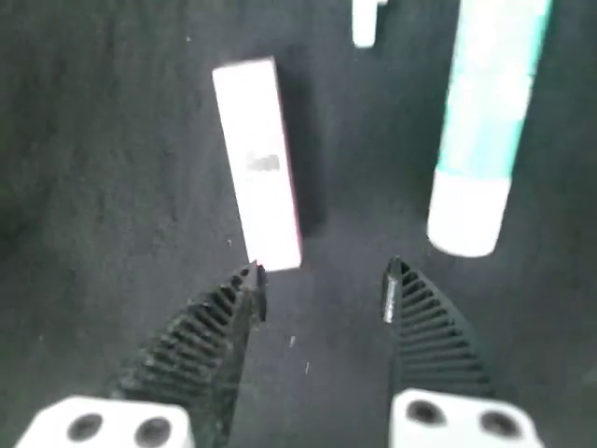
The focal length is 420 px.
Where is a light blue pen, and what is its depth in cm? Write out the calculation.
Pixel: (479, 120)
Opposite edges: (444, 119), (521, 130)
Apparent size = √((521 - 444)² + (130 - 119)²) = 78 px
Physical size ≈ 2.0 cm
Depth = focal length · physical size / apparent size = 420 · 2.0 / 78 = 10.8 cm
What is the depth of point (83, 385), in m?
0.180
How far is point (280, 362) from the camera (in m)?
0.170
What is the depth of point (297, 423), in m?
0.184
